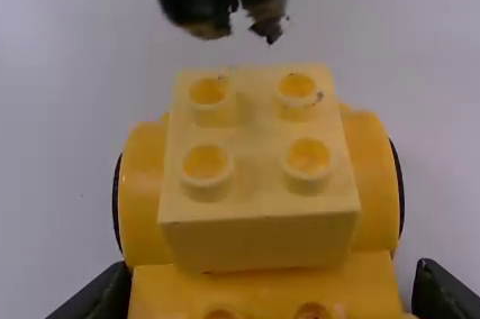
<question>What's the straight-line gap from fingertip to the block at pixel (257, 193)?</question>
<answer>33 mm</answer>
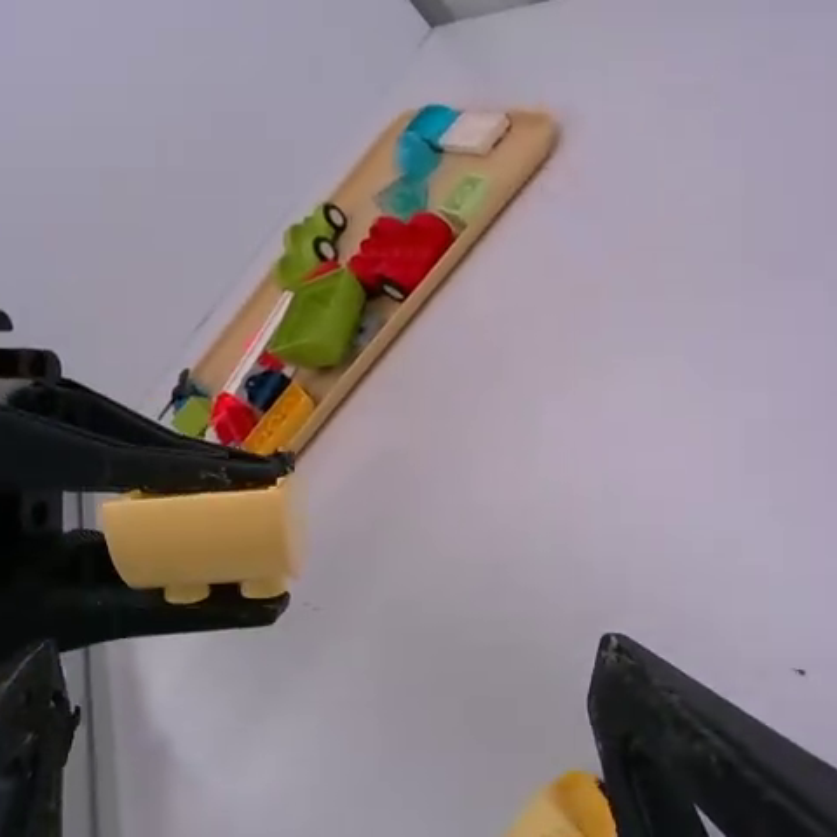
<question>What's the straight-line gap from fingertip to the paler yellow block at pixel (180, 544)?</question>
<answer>49 mm</answer>
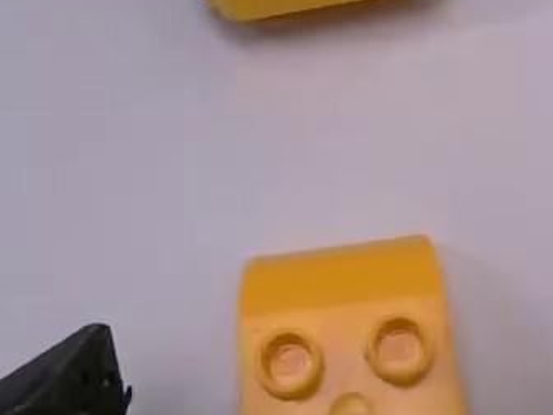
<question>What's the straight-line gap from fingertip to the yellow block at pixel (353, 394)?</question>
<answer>7 mm</answer>
